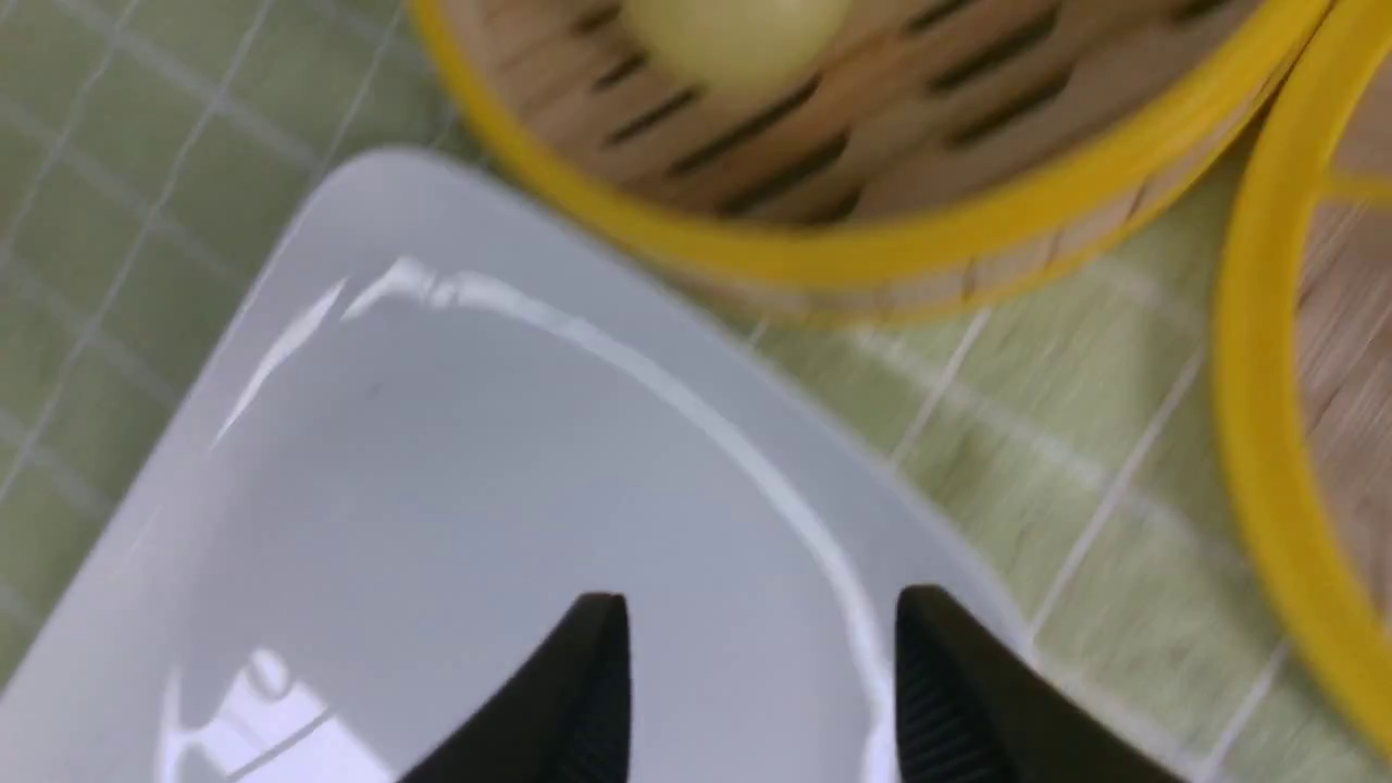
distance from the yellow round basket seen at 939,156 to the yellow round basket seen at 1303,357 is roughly 3.6 inches
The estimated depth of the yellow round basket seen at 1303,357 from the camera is 8.5 inches.
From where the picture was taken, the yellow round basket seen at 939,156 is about 8.9 inches away.
